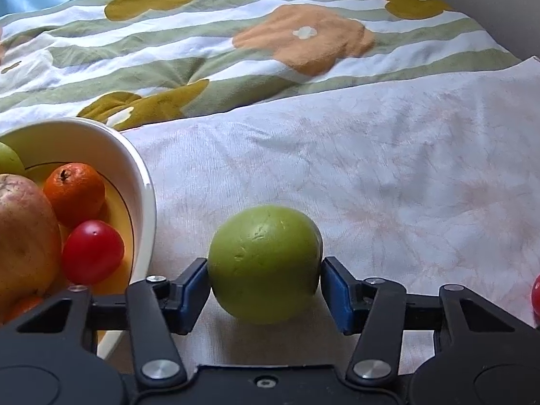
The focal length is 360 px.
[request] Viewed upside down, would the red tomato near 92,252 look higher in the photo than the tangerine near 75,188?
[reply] Yes
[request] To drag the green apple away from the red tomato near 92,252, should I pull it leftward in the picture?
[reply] No
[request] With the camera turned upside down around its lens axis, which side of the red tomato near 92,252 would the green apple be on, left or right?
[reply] Left
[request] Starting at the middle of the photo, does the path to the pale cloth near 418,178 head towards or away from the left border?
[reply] Away from
